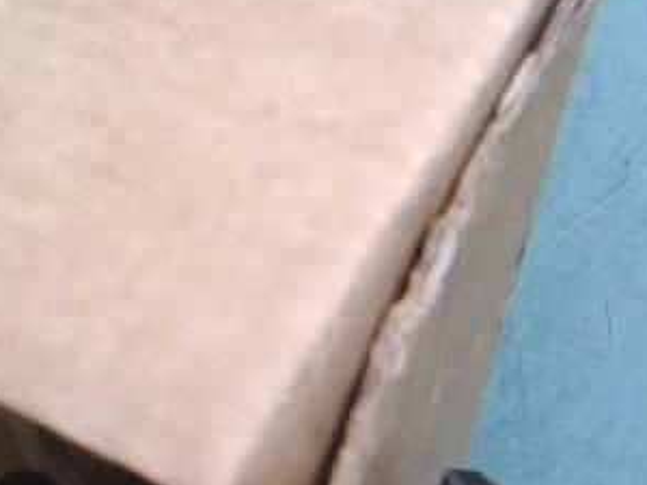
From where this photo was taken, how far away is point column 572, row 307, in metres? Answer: 0.305 m, roughly.
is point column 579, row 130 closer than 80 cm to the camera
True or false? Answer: True.
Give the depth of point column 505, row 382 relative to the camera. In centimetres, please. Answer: Around 29.2 cm.
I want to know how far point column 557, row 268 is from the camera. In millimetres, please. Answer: Depth: 312 mm.
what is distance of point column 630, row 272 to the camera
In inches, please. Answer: I'd estimate 12.3 in.
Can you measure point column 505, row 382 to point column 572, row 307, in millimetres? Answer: Best guess: 31 mm.
